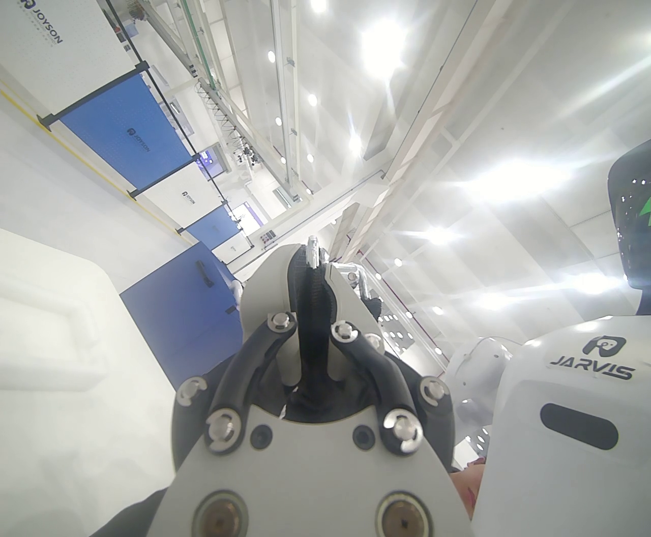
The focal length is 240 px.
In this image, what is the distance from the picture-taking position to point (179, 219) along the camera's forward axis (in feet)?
12.98

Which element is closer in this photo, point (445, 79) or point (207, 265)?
point (207, 265)

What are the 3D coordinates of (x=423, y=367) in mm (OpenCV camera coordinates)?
(3116, 2857, 6884)

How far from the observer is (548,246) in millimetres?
3394

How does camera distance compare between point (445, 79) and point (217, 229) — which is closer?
point (445, 79)

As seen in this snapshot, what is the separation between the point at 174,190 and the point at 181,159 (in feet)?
1.68

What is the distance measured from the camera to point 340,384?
4.21 inches

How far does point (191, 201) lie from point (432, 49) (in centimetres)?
391.6

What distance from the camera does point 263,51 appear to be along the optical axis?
4.98m

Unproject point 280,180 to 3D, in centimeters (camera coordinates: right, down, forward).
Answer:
(-95.8, -244.6, 669.1)

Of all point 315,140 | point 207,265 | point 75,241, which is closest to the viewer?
point 207,265

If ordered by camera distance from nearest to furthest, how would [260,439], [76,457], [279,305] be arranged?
[260,439] → [279,305] → [76,457]

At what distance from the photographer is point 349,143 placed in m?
5.09

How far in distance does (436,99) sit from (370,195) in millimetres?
1893

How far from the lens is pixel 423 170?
4460mm

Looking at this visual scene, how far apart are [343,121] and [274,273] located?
570.5 cm

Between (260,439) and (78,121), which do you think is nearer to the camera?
(260,439)

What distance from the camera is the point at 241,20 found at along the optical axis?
4741 millimetres

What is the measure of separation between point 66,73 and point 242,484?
3.22 m

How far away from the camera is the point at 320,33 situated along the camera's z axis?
392.2cm

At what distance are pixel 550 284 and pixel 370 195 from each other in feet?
10.72

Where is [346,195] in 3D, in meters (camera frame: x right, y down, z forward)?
(0.585, -1.415, 4.657)

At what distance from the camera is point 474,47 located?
2.30 m
